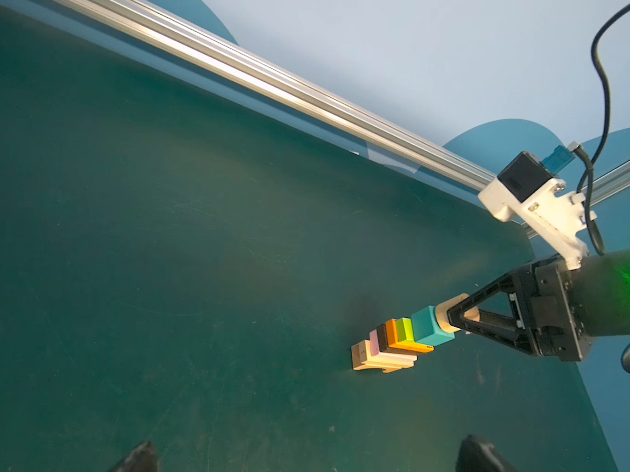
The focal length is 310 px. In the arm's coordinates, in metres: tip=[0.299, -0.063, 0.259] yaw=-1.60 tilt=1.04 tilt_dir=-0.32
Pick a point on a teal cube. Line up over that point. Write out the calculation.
Teal cube: pixel (430, 335)
Where the gripper would land: (184, 458)
Gap right in the image ~ 0.211 m
Gap up in the image ~ 0.102 m
Image right, in the arm's axes = (cos(yaw), sin(yaw)) = (cos(-1.60), sin(-1.60)) = (-0.029, -1.000)
Image up, in the arm's axes = (-sin(yaw), cos(yaw)) = (1.000, -0.029)
Move = gap right * image right + gap up * image up = 0.211 * (-0.029, -1.000) + 0.102 * (1.000, -0.029) = (0.096, -0.214) m
New position = tip + move = (0.299, -0.063) + (0.096, -0.214) = (0.395, -0.277) m
Length of the move = sqrt(0.096**2 + (-0.214)**2) = 0.235 m
Lined up to begin with (within 0.02 m)? 0.235 >= 0.02, so no
